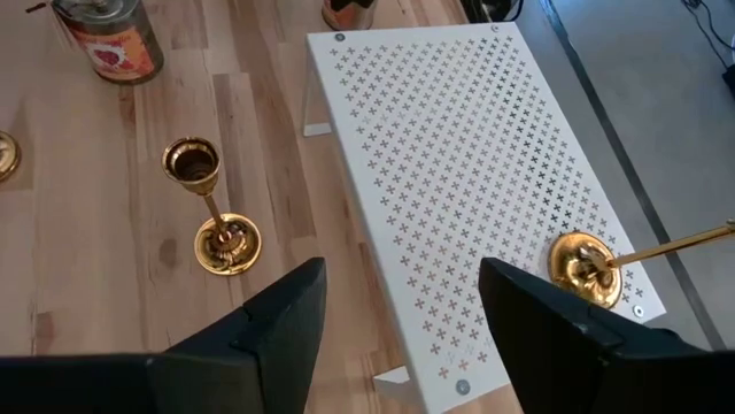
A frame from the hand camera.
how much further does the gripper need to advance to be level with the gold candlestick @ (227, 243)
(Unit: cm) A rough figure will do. I'd say 25 centimeters.
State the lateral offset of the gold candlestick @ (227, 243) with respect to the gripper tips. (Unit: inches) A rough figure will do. About 6 inches to the left, I think.
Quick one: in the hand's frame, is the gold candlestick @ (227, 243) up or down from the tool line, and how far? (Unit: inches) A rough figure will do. Shift 5 inches down.
